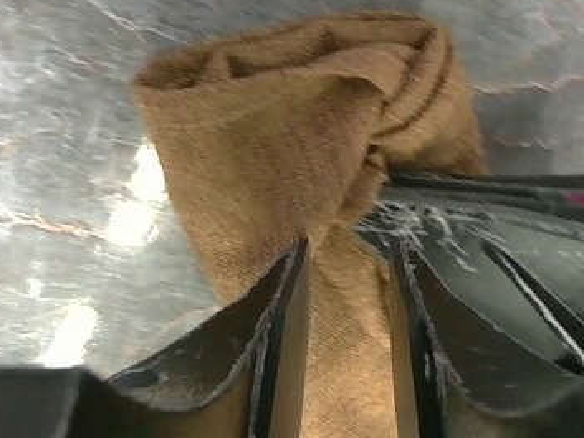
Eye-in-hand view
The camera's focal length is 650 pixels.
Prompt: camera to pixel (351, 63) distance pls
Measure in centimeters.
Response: 13.9 cm

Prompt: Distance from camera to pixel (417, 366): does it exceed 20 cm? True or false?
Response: False

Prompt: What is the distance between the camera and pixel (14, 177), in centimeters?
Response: 15.7 cm

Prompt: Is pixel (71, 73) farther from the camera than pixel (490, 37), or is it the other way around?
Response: Pixel (490, 37)

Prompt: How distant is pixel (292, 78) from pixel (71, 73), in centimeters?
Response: 4.9 cm

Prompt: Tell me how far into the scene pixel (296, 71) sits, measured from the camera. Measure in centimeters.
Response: 13.8 cm

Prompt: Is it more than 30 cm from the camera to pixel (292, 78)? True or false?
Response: False

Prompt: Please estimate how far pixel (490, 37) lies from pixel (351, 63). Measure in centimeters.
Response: 5.8 cm

